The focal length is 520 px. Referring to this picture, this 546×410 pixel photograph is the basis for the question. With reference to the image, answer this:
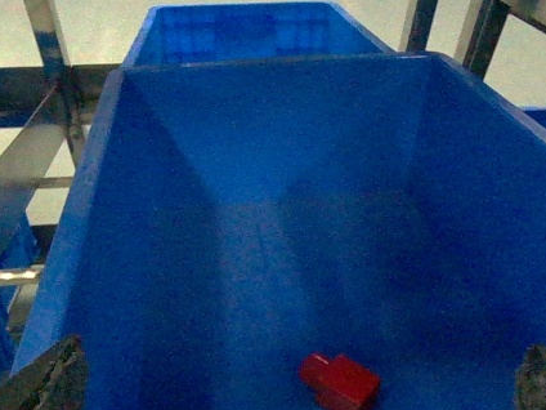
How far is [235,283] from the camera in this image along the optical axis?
0.510 m

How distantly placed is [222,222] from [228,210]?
0.079 ft

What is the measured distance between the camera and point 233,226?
58.5cm

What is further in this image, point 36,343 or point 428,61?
point 428,61

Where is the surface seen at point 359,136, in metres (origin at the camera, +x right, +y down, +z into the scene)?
(0.097, -0.078, 0.601)

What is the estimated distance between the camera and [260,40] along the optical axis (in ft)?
3.088

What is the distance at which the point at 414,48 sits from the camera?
0.943m

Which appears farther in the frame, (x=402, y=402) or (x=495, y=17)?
(x=495, y=17)

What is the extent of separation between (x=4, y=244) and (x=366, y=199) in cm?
44.6

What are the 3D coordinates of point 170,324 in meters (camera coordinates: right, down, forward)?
(-0.095, 0.109, 0.464)

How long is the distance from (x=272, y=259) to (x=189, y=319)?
0.375 feet

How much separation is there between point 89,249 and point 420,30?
799mm

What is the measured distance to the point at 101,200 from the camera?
0.344m

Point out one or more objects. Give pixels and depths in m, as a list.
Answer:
- red block (343, 386): 0.369 m

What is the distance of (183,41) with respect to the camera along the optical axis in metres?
0.913

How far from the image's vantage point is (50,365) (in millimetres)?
84

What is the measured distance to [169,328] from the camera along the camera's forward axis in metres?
0.459

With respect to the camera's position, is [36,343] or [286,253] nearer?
[36,343]
